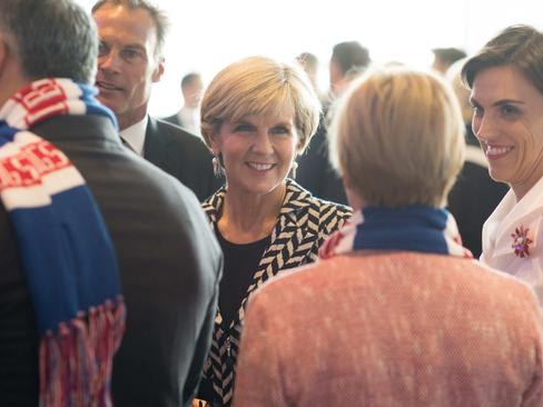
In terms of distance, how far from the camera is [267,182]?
8.76ft

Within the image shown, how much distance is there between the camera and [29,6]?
173 centimetres

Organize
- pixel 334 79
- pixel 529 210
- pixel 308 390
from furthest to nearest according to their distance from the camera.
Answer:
1. pixel 334 79
2. pixel 529 210
3. pixel 308 390

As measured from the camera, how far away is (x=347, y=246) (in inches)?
61.4

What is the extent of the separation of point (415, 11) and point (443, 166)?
26.0ft

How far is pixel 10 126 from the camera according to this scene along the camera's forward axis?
1.67m

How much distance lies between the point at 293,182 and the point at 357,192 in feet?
3.97

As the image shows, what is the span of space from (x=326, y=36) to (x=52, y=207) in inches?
300

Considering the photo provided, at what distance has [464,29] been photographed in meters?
9.27

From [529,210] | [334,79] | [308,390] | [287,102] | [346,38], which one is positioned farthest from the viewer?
[346,38]

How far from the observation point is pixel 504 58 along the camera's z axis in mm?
2292

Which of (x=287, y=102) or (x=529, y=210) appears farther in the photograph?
(x=287, y=102)

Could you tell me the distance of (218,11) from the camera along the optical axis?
9.06 m

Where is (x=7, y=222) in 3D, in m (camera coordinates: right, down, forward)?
(-0.40, 0.03, 1.51)

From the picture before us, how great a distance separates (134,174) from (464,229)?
245cm

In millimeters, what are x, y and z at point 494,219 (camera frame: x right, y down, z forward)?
(550, 40, 2467)

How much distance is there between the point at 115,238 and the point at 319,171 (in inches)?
110

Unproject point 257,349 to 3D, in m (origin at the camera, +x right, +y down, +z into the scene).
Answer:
(-0.02, 0.22, 1.51)

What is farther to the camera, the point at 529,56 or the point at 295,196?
the point at 295,196

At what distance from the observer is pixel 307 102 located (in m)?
2.73

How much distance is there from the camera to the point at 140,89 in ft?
10.4

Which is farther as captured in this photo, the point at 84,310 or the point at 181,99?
the point at 181,99

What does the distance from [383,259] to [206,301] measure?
41cm
